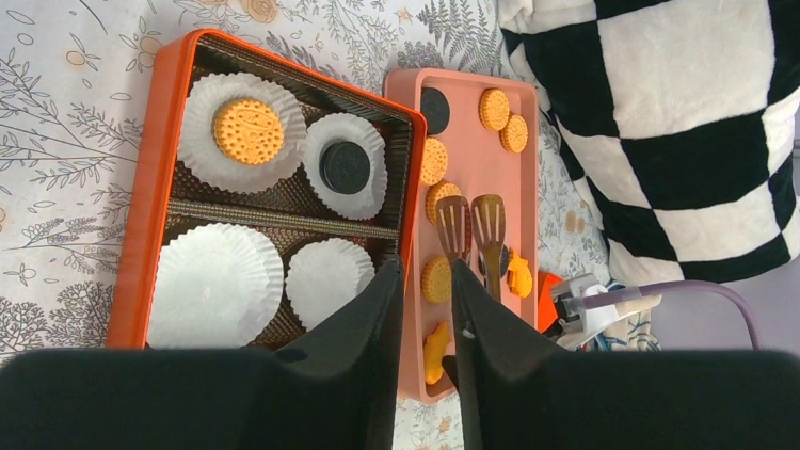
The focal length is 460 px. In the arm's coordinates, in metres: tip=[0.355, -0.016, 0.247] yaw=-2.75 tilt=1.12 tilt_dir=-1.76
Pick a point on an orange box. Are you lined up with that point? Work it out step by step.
Orange box: pixel (177, 204)
Where the gripper would land if lowered straight down: (174, 226)
Gap right in the picture ≈ -0.010 m
Gap up in the picture ≈ 0.015 m
Picture right, in the arm's axes = (cos(yaw), sin(yaw)) = (cos(-2.75), sin(-2.75)) = (-0.924, -0.382)
Picture up, in the arm's axes = (-sin(yaw), cos(yaw)) = (0.382, -0.924)
Move = gap right × picture right + gap up × picture up = -0.010 × (-0.924, -0.382) + 0.015 × (0.382, -0.924) = (0.015, -0.010) m
Goal = tip + move = (0.355, -0.016) + (0.015, -0.010) = (0.370, -0.026) m
Length of the move = √(0.015² + (-0.010)²) = 0.018 m
Lined up (within 0.02 m)? 0.018 < 0.02, so yes
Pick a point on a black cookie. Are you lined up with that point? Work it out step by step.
Black cookie: pixel (344, 161)
Where the gripper would land if lowered straight down: (174, 226)
Gap right in the picture ≈ 0.132 m
Gap up in the picture ≈ 0.049 m
Picture right, in the arm's axes = (cos(yaw), sin(yaw)) = (cos(-2.75), sin(-2.75)) = (-0.924, -0.382)
Picture up, in the arm's axes = (-sin(yaw), cos(yaw)) = (0.382, -0.924)
Move = gap right × picture right + gap up × picture up = 0.132 × (-0.924, -0.382) + 0.049 × (0.382, -0.924) = (-0.103, -0.096) m
Goal = tip + move = (0.355, -0.016) + (-0.103, -0.096) = (0.252, -0.112) m
Length of the move = √((-0.103)² + (-0.096)²) = 0.141 m
Lined up (within 0.02 m)? 0.141 ≥ 0.02, so no
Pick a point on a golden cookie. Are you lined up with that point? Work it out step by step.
Golden cookie: pixel (249, 134)
Where the gripper would land if lowered straight down: (174, 226)
Gap right in the picture ≈ 0.047 m
Gap up in the picture ≈ 0.064 m
Picture right, in the arm's axes = (cos(yaw), sin(yaw)) = (cos(-2.75), sin(-2.75)) = (-0.924, -0.382)
Picture up, in the arm's axes = (-sin(yaw), cos(yaw)) = (0.382, -0.924)
Move = gap right × picture right + gap up × picture up = 0.047 × (-0.924, -0.382) + 0.064 × (0.382, -0.924) = (-0.019, -0.077) m
Goal = tip + move = (0.355, -0.016) + (-0.019, -0.077) = (0.336, -0.093) m
Length of the move = √((-0.019)² + (-0.077)²) = 0.079 m
Lined up (within 0.02 m)? 0.079 ≥ 0.02, so no
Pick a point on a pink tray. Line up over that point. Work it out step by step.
Pink tray: pixel (488, 172)
Where the gripper would land if lowered straight down: (174, 226)
Gap right in the picture ≈ 0.340 m
Gap up in the picture ≈ 0.049 m
Picture right, in the arm's axes = (cos(yaw), sin(yaw)) = (cos(-2.75), sin(-2.75)) = (-0.924, -0.382)
Picture up, in the arm's axes = (-sin(yaw), cos(yaw)) = (0.382, -0.924)
Move = gap right × picture right + gap up × picture up = 0.340 × (-0.924, -0.382) + 0.049 × (0.382, -0.924) = (-0.295, -0.175) m
Goal = tip + move = (0.355, -0.016) + (-0.295, -0.175) = (0.060, -0.191) m
Length of the move = √((-0.295)² + (-0.175)²) = 0.343 m
Lined up before the move (within 0.02 m)? 0.343 ≥ 0.02, so no
